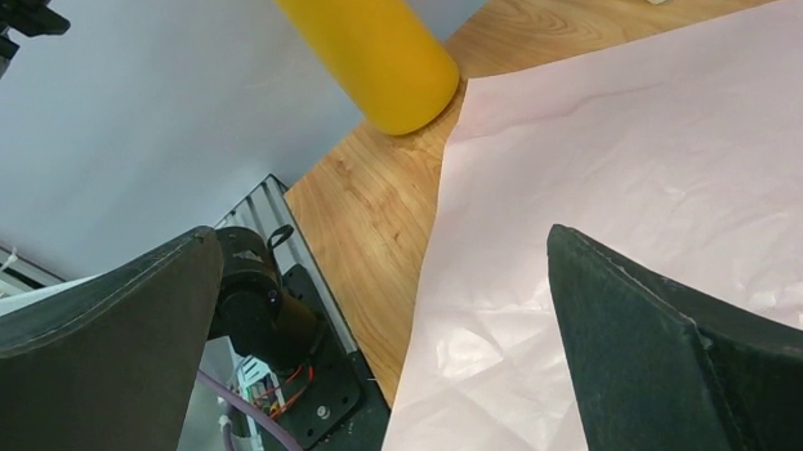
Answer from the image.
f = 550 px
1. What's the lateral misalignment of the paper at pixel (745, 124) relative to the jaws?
About 0.27 meters right, I think.
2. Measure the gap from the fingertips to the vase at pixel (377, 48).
approx 0.44 meters
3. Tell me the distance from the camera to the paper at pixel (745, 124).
That's 0.40 meters.
